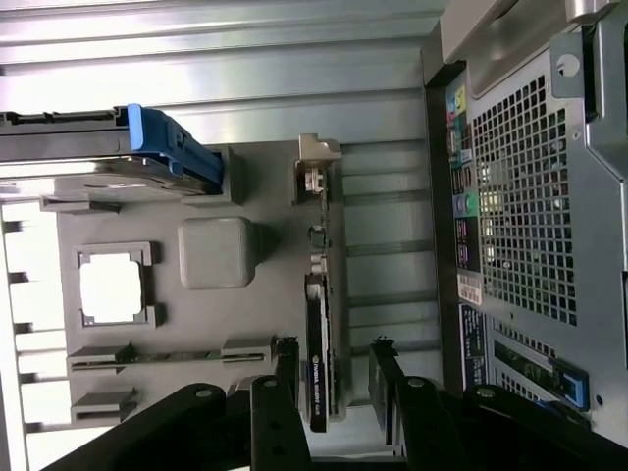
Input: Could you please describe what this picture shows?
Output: An open black gripper is positioned over computer parts in a grey holder on a ribbed metal surface, with a metal case that has a mesh panel on the right.
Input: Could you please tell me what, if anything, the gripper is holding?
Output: Nothing; its jaws are open
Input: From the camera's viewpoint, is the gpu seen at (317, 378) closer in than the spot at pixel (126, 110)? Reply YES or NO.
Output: NO
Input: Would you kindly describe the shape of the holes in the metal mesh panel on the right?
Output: The holes in the mesh are roughly square.
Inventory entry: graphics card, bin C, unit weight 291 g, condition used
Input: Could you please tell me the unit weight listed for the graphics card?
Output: 291 g
